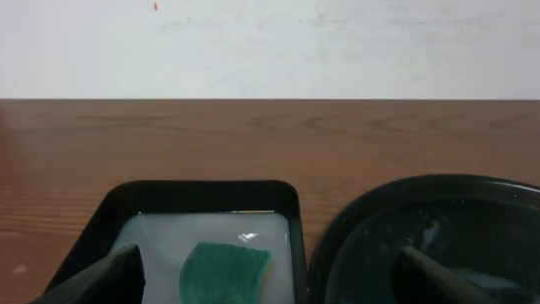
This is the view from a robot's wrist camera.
Q1. Which one is less deep in the scene, the spot at pixel (21, 170) or the spot at pixel (387, 212)?
A1. The spot at pixel (387, 212)

Q2. So how far away from us is the spot at pixel (520, 194) in this picture?
A2. Around 35.5 cm

Q3. Which one is less deep in the scene, the spot at pixel (267, 207) or the spot at pixel (52, 73)?
A3. The spot at pixel (267, 207)

Q4. Report the point-to-point distance between the spot at pixel (387, 212) and the spot at pixel (52, 73).
A4. Around 61.9 cm

Q5. Please identify which of the spot at pixel (155, 19) and the spot at pixel (230, 228) is nearest the camera.
A5. The spot at pixel (230, 228)

